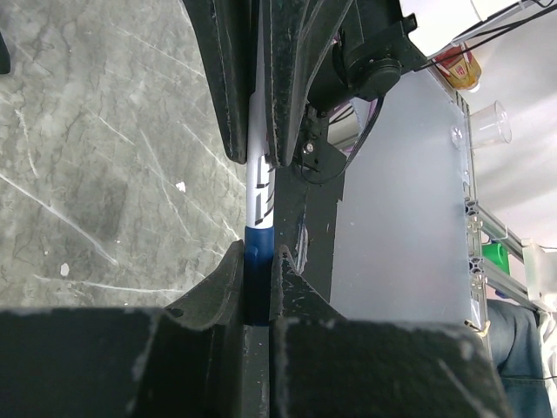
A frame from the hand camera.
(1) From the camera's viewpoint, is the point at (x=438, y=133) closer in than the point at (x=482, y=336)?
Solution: no
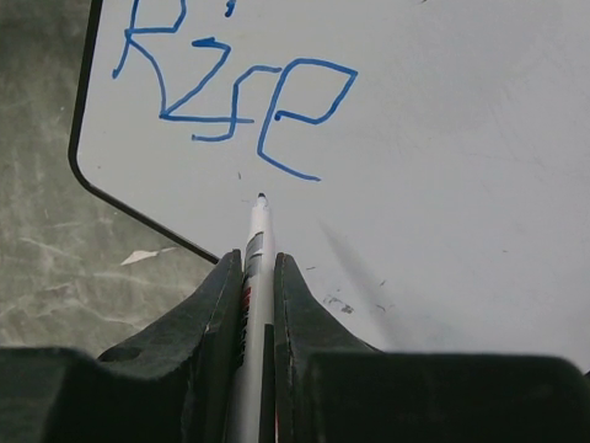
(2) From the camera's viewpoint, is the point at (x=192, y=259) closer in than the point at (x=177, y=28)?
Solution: no
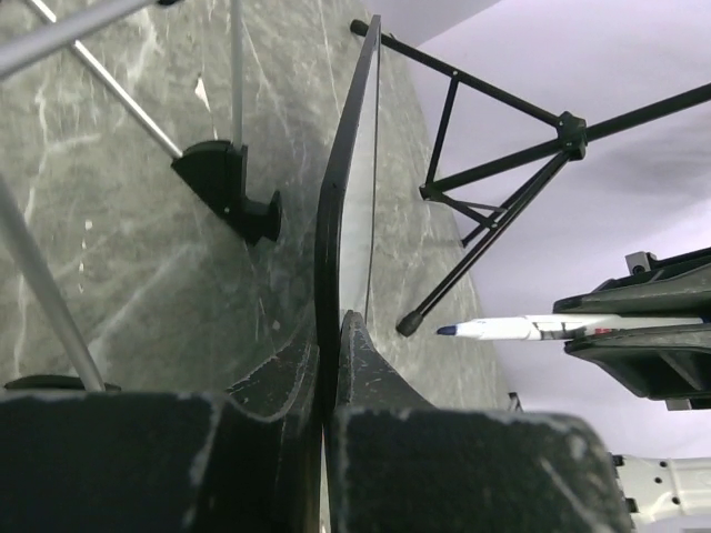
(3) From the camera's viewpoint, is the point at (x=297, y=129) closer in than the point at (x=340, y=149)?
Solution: no
